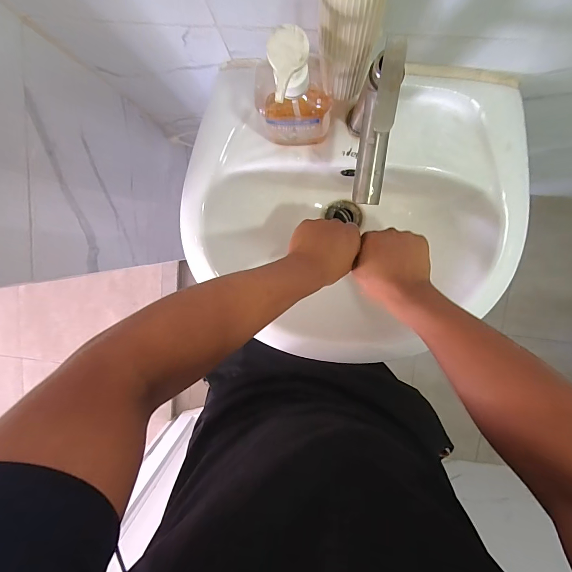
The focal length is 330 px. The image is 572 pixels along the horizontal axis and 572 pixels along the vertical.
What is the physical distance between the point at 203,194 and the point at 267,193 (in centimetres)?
10.3

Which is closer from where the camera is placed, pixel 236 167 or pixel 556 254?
pixel 236 167

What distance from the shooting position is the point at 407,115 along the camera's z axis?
448mm

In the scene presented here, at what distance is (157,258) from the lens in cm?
76.7

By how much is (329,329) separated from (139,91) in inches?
21.98

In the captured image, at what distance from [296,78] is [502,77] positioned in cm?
29.8

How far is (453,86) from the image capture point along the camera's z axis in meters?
0.416

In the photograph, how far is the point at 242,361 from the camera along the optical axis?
54.5 centimetres

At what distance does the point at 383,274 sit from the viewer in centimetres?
42.5

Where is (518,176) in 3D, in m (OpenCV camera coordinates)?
(0.309, -0.145, 0.442)

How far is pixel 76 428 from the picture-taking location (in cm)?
18.0

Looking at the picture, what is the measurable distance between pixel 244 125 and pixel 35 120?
258mm

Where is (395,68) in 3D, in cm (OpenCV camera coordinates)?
(8.9, -17.7, 27.0)

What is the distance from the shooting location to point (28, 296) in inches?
55.96

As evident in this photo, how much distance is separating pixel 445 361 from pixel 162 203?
65.9 cm

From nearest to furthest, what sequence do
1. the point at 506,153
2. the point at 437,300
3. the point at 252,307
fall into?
1. the point at 252,307
2. the point at 437,300
3. the point at 506,153

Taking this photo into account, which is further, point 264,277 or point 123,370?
point 264,277

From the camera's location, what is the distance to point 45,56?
418 mm

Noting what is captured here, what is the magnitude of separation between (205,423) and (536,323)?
133.6 cm

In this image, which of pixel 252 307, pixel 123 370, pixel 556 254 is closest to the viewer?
pixel 123 370

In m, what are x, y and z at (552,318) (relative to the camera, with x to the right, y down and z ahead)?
(1.007, 0.121, 1.253)

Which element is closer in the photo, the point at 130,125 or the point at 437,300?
the point at 437,300

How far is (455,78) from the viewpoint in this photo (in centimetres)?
41.3
